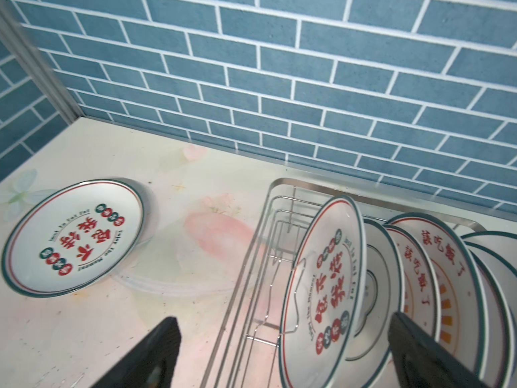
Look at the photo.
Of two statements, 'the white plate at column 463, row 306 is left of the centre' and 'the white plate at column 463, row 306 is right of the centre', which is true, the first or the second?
the second
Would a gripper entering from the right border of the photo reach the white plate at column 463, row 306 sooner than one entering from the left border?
yes
